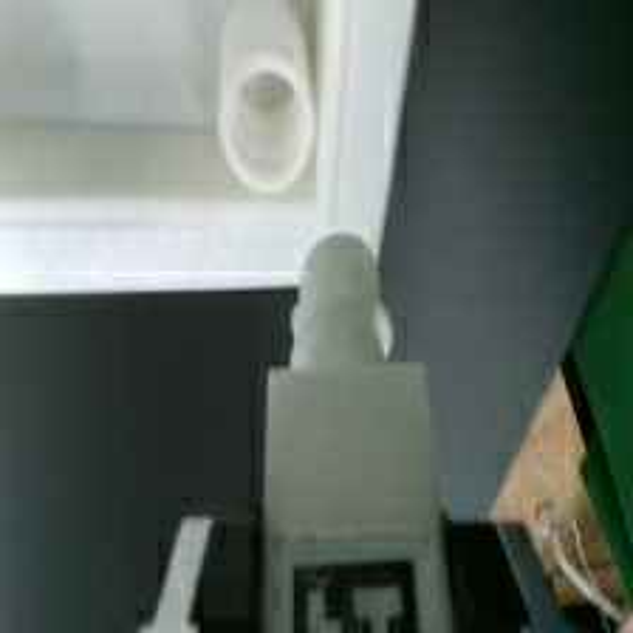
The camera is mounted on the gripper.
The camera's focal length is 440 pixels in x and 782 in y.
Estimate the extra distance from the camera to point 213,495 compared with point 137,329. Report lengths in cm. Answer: about 7.9 cm
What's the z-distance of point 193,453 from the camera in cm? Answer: about 28.6 cm
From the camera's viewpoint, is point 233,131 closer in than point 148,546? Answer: yes
